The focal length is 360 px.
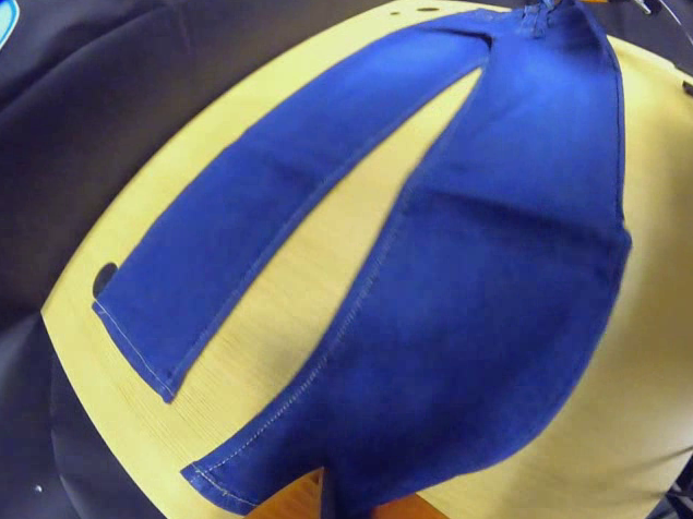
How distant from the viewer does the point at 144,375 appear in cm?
25.7

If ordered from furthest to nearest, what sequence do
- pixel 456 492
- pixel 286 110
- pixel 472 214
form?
pixel 286 110 > pixel 472 214 > pixel 456 492

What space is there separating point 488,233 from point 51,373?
58.6 centimetres

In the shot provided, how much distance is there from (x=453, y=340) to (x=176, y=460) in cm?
23.9

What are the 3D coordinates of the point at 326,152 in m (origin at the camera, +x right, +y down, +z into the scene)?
(-0.018, -0.117, 0.318)

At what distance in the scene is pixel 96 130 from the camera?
34.3 centimetres

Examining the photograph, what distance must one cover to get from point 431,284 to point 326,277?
0.249 ft

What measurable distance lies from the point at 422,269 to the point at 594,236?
0.134 m

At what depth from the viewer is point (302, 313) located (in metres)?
0.245

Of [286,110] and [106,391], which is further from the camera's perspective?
[286,110]

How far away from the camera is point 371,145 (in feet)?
1.007

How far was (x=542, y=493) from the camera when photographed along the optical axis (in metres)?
0.142

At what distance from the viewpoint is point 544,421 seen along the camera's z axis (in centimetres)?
16.0

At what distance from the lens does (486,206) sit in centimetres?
24.6

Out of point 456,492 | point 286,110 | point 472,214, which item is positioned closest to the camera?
point 456,492

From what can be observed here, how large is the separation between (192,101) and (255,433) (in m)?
0.512

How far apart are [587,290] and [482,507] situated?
0.174 m

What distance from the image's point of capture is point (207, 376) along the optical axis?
0.241 meters

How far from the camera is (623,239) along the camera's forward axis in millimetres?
200

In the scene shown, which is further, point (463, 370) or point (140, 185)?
point (140, 185)

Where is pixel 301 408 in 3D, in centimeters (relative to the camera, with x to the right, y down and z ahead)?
(-3.0, 11.0, 20.7)

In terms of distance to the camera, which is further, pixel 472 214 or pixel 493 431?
pixel 472 214

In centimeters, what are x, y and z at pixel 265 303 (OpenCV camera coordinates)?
(-6.1, 3.7, 25.8)
